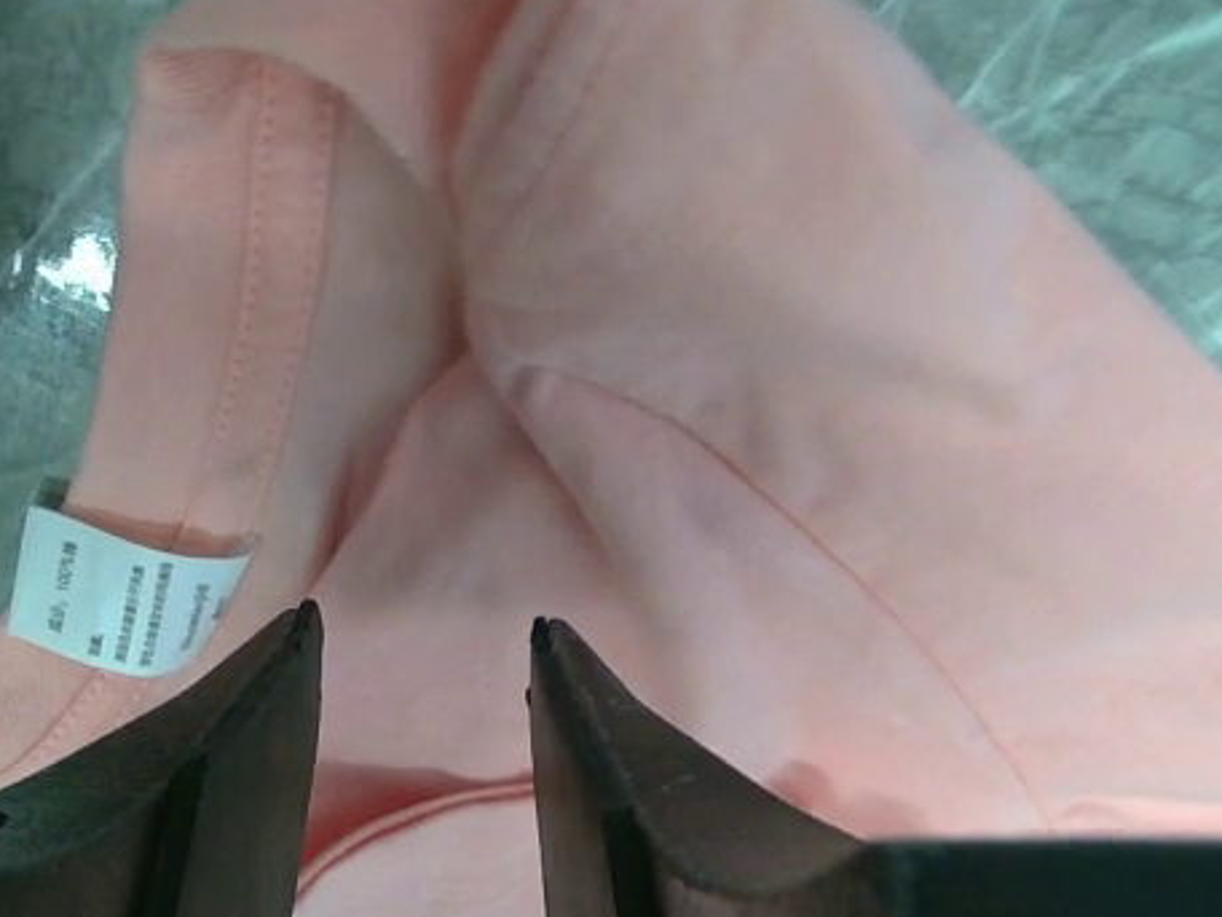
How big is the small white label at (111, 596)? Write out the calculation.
Real size: about 3.3 cm
Edges: (16, 574), (216, 622)
Size in pixels = sqrt((216 - 16)^2 + (622 - 574)^2) = 206 px
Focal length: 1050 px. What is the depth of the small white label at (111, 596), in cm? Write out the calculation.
Distance from the camera = focal length * real size / size in pixels = 1050 * 3.3 / 206 = 16.8 cm
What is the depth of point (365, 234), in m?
0.155
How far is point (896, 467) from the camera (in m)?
0.178
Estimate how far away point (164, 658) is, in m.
0.178
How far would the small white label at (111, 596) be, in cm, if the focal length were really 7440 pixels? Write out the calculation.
Distance from the camera = focal length * real size / size in pixels = 7440 * 3.3 / 206 = 119.2 cm
